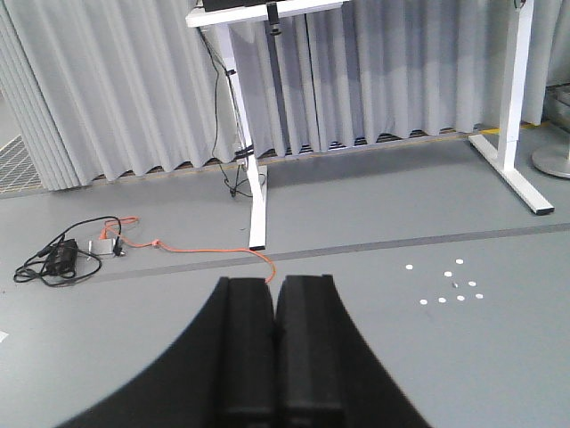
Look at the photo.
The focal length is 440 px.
Q1. How far do you reckon the point at (500, 204) is from the black power brick at (60, 258) (metres)? A rough figure will do.
A1. 1.7 m.

Q2. I need the actual distance from the point at (252, 51) to the point at (23, 135), not the on-screen one. Use metres. A rough figure will do.
A2. 1.2 m.

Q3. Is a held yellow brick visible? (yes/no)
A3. No.

